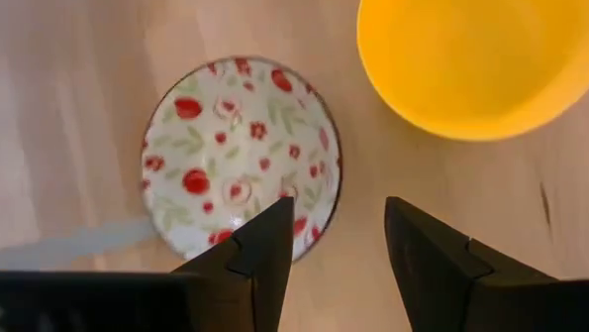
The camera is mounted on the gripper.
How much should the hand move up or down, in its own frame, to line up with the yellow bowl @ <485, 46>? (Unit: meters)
Shift 0.052 m up.
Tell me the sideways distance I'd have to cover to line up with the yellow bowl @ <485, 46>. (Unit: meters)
Approximately 0.101 m right.
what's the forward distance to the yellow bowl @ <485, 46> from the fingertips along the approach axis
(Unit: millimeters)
Looks like 120 mm.
